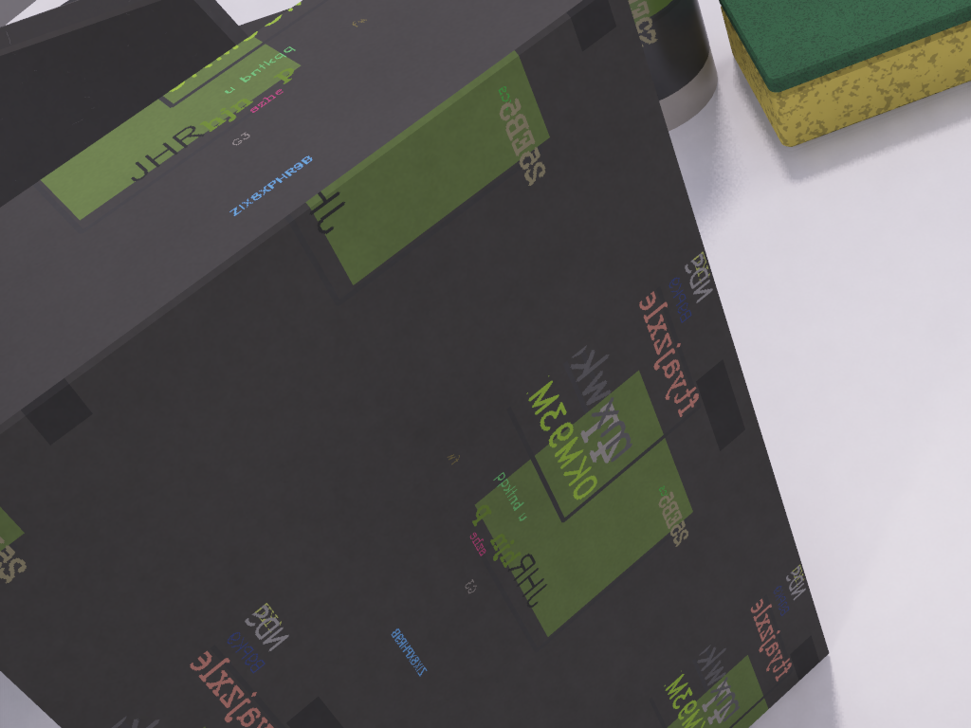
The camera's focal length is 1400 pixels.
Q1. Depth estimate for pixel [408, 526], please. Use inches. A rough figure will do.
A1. 10 in

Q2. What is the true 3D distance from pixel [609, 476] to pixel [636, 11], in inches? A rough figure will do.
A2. 11 in

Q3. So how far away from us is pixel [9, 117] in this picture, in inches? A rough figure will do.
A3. 15 in

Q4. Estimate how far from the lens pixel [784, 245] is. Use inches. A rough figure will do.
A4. 19 in

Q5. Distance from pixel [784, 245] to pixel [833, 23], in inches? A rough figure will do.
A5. 3 in

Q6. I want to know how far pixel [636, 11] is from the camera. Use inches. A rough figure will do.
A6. 20 in

